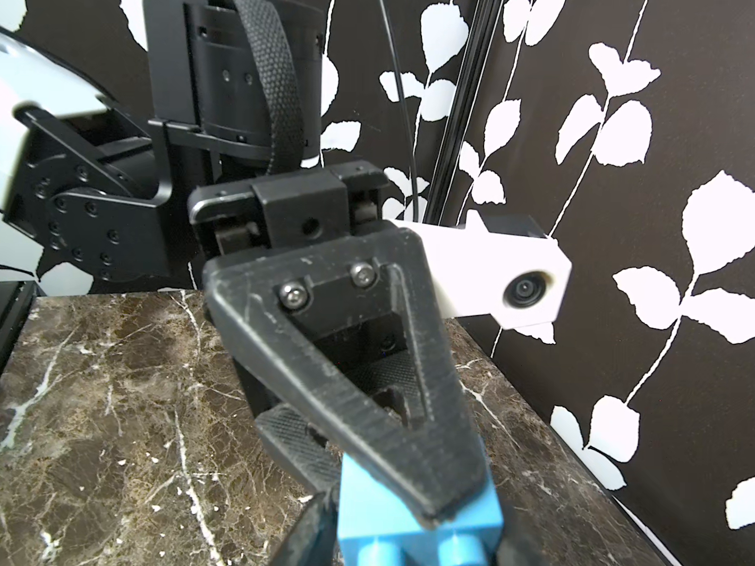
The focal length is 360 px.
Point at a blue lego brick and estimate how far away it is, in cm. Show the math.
Position in the image: (402, 559)
Endpoints: (337, 530), (498, 543)
Apparent size = √((498 − 337)² + (543 − 530)²) = 162 px
Real size ≈ 3.3 cm
Distance = focal length × real size / apparent size = 360 × 3.3 / 162 = 7.3 cm
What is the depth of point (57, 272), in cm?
57.8
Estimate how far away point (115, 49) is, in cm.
48.3
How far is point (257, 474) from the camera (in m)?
0.416
